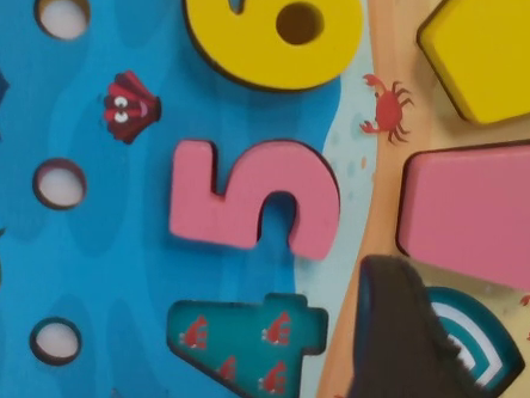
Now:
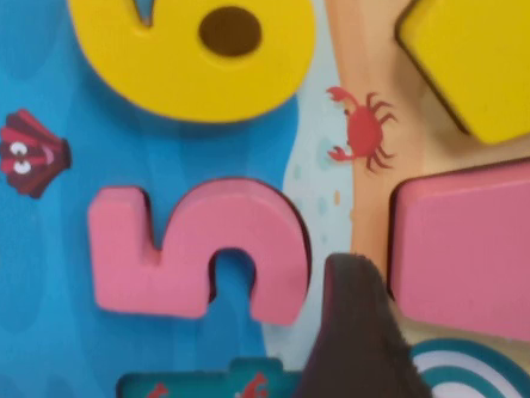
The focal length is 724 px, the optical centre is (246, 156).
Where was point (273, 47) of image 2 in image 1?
[331, 34]
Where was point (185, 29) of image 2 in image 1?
[267, 16]
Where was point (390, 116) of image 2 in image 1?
[409, 101]
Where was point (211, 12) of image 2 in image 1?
[288, 5]
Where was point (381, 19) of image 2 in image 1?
[407, 27]
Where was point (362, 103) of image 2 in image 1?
[389, 89]
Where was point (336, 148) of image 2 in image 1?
[366, 122]
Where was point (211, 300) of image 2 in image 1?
[258, 237]
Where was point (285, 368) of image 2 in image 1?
[309, 305]
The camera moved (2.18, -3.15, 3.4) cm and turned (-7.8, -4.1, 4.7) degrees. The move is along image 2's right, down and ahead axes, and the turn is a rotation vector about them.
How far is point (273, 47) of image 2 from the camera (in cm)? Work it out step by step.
In image 1: (331, 34)
Lens distortion: small
With the camera's turn undone = (331, 34) rotated by (7.8, 4.1, -4.7) degrees = (373, -81)
Disparity in y = -81 − 47 = -128 px
Pixels from centre = -81 − 156 = -237 px
Depth = (focal length × move down − pixels from centre × move ahead) / disparity = (724 × (-3.15) − (-237) × 3.4) / (-128) = (-2280.6 − (-805.8)) / (-128) = -1474.8 / (-128) = 11.5 cm
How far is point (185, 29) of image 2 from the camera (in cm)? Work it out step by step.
In image 1: (267, 16)
Lens distortion: small
With the camera's turn undone = (267, 16) rotated by (7.8, 4.1, -4.7) degrees = (305, -94)
Disparity in y = -94 − 29 = -123 px
Pixels from centre = -94 − 156 = -250 px
Depth = (focal length × move down − pixels from centre × move ahead) / disparity = (724 × (-3.15) − (-250) × 3.4) / (-123) = (-2280.6 − (-850)) / (-123) = -1430.6 / (-123) = 11.6 cm
